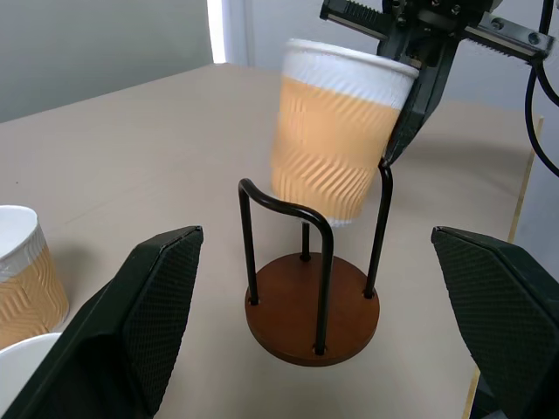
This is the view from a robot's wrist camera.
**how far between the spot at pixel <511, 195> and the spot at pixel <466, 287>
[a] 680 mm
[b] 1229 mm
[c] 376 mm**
c

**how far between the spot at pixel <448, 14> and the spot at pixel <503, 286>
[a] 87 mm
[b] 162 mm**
b

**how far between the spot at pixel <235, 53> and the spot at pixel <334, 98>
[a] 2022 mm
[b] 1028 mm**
b

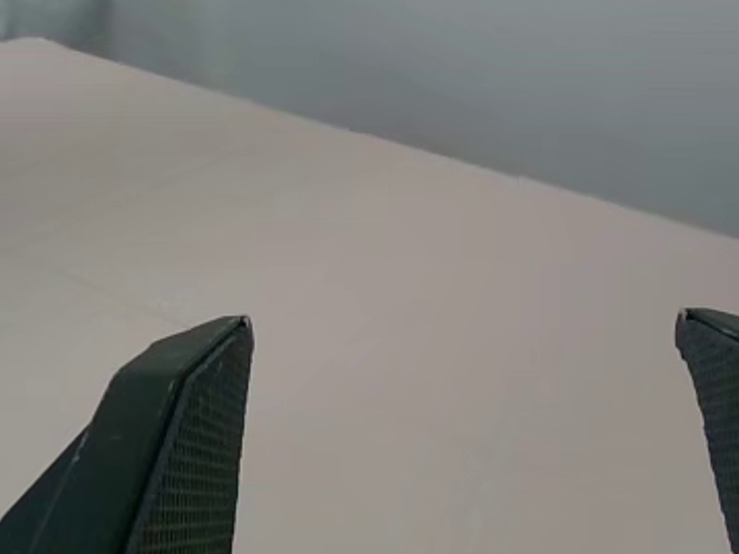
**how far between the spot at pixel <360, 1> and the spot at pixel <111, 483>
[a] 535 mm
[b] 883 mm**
b

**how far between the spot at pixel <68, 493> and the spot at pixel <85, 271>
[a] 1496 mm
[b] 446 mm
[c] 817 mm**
b

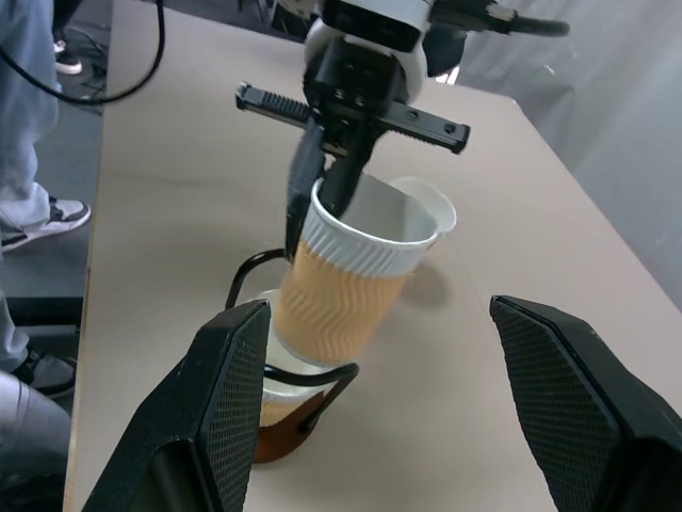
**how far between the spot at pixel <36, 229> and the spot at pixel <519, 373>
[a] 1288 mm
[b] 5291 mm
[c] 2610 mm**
a

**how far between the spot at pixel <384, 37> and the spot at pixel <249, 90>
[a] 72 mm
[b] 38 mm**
a

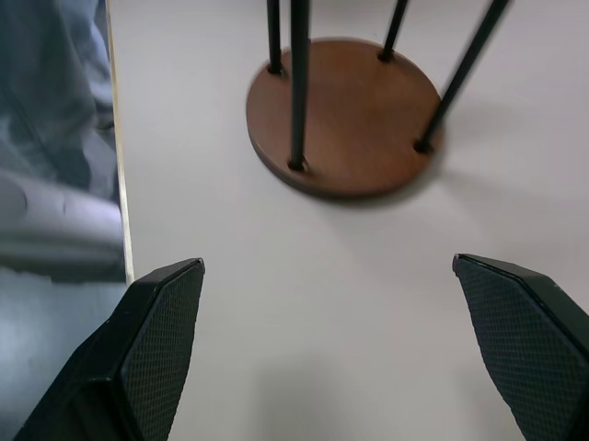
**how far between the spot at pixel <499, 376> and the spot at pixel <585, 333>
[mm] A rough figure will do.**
26 mm

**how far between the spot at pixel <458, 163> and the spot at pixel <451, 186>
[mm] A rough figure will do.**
15 mm

